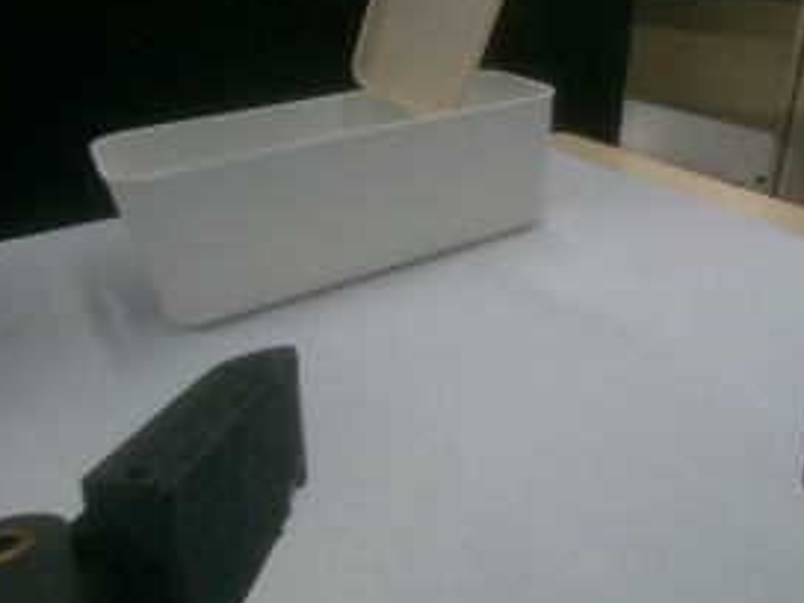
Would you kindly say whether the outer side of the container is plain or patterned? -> Plain, with no visible pattern.
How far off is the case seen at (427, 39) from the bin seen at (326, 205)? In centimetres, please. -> 13 cm
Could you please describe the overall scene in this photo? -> A long white open-topped container sits on a pale surface, with a flat beige object with rounded corners sticking up out of it. A dark gripper finger reaches in from the lower left. The background is mostly black, with some tan and white areas at the upper right.
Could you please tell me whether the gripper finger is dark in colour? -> Yes, it is dark.
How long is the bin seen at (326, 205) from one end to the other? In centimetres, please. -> 25 cm
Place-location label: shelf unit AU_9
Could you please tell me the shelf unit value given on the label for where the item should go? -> AU_9
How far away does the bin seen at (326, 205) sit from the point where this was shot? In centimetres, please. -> 37 cm
